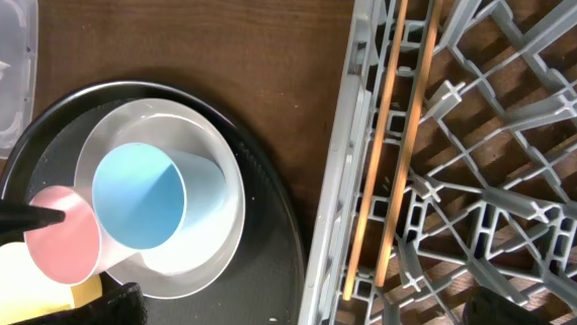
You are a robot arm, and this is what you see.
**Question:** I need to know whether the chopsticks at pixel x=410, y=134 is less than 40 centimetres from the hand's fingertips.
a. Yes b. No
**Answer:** a

